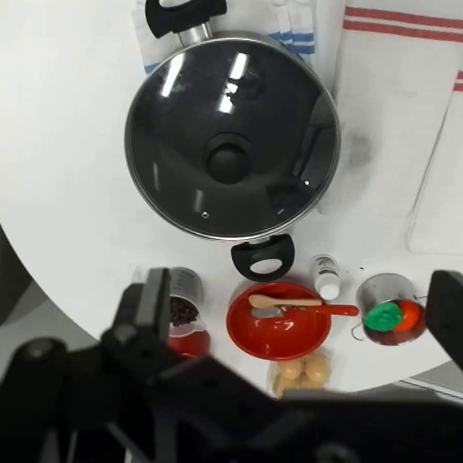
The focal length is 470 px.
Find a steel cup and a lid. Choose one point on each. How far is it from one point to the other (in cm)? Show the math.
Steel cup: pixel (378, 289), depth ≈ 73.7 cm
Lid: pixel (182, 167), depth ≈ 55.7 cm
Offset in the image plane ≈ 33.9 cm
Depth offset = 73.7 - 55.7 = 18.0 cm
Distance = √(offset in the image plane² + depth offset²) = √(33.9² + 18.0²) = 38.4 cm
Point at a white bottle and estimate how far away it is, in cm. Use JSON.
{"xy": [325, 270], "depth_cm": 71.7}
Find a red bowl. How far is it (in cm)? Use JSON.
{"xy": [278, 334], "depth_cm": 80.5}
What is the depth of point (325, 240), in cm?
72.4
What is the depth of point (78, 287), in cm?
81.0
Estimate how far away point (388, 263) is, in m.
0.736
